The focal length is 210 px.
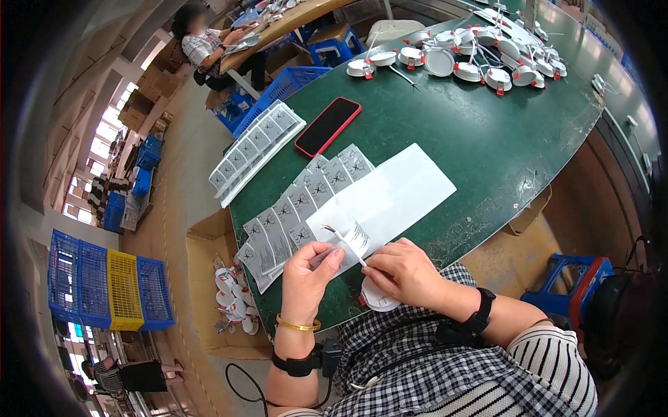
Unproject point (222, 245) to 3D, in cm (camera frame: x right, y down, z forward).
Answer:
(-47.5, 14.5, 74.6)

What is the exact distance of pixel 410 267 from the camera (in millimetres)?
259

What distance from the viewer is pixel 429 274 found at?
0.263 metres

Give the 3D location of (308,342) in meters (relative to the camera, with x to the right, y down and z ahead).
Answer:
(-0.048, 0.196, 0.269)

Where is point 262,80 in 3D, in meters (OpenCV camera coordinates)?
(-0.601, -0.975, 1.321)

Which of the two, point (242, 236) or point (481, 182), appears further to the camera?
point (242, 236)

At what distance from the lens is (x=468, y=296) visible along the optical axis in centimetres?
24.5

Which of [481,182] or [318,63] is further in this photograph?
[318,63]

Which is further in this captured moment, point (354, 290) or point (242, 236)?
point (242, 236)

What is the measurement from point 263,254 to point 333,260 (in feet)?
0.729

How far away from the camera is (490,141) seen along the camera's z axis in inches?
12.85

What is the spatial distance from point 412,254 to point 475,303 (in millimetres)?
122

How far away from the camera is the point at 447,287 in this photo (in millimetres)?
260

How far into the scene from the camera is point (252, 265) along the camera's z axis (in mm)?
430

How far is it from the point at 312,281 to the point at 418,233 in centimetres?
18.9

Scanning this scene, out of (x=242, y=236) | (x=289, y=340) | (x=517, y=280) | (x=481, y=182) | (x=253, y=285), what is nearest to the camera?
(x=289, y=340)

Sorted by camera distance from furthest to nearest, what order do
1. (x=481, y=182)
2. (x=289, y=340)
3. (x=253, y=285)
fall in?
(x=253, y=285) → (x=481, y=182) → (x=289, y=340)

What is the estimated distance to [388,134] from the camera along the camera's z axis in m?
0.409

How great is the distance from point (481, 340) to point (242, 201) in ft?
1.962

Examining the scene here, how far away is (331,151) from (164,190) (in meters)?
3.009

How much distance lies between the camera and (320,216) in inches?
15.67

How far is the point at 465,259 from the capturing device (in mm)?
936

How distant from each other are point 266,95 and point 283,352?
148.7 cm
